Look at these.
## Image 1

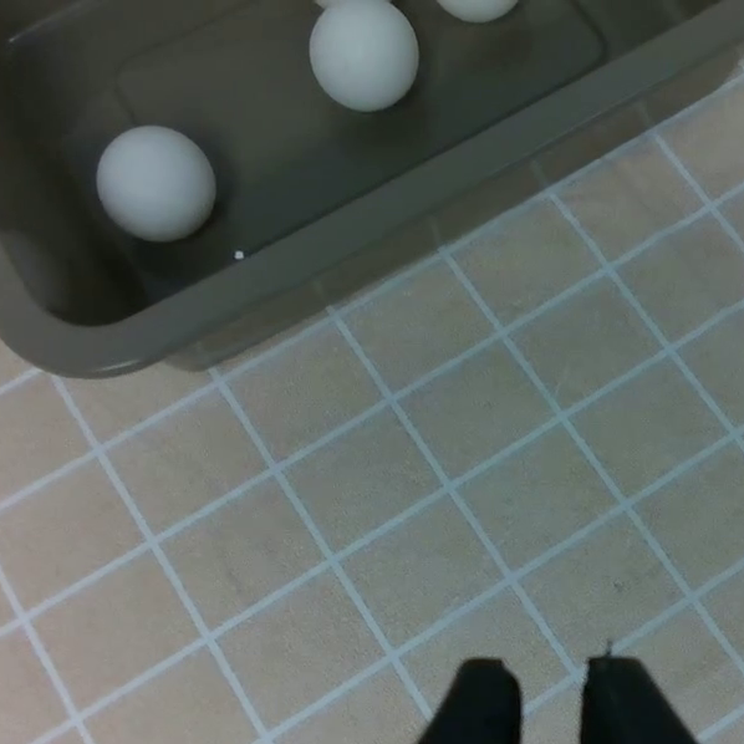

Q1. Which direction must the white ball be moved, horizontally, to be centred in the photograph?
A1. Right

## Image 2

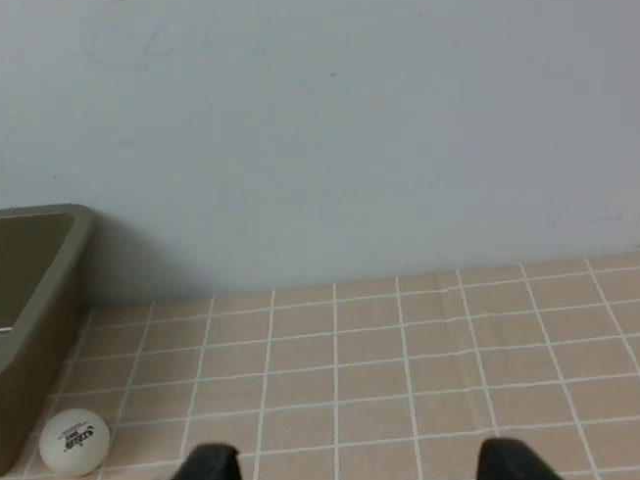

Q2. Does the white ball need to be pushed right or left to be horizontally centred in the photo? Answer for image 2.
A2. Right

